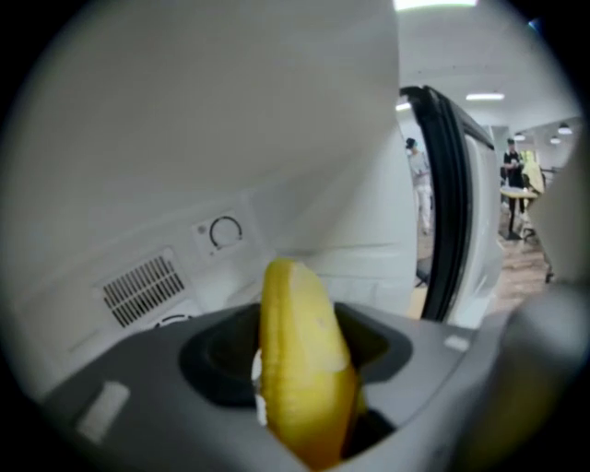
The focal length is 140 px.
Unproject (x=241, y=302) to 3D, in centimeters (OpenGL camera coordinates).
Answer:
(-7.7, -9.5, -17.9)

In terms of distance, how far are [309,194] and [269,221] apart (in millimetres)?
73

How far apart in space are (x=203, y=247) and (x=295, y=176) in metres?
0.13

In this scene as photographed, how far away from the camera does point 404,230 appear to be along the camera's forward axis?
4.22 inches

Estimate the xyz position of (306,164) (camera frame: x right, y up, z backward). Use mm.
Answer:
(9, 65, -118)

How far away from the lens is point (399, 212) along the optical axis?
0.342 feet

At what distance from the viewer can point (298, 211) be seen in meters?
0.16

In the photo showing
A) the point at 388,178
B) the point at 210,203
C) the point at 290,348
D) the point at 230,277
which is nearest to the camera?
the point at 290,348

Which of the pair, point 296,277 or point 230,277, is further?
point 230,277

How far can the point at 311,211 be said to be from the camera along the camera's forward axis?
0.499 ft

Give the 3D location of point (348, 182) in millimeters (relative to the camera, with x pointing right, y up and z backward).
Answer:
(48, 48, -118)

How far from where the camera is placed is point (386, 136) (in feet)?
0.27

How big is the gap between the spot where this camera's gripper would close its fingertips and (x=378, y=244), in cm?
8.7

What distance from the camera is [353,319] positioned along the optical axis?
0.276 feet

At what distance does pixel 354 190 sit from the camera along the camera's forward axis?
11.8 cm

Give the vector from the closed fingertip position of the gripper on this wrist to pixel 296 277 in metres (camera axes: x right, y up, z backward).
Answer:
(-0.008, 0.018, -0.004)

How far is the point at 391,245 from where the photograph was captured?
0.12 m

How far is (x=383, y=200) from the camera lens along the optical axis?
10.8 centimetres

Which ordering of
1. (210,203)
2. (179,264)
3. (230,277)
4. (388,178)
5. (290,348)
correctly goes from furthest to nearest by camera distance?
(230,277) > (210,203) > (179,264) > (388,178) > (290,348)

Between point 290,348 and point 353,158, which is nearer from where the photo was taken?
point 290,348

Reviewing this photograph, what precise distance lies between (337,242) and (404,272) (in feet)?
0.25

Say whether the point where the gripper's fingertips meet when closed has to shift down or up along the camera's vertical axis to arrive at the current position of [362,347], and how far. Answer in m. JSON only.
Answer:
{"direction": "down", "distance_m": 0.022}

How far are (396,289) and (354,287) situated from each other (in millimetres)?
49

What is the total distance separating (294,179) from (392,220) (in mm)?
105

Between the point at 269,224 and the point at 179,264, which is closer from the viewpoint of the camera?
the point at 179,264

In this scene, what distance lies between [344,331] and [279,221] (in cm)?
14.2

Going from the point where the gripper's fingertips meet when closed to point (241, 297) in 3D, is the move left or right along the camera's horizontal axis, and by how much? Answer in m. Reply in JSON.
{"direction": "left", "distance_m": 0.086}
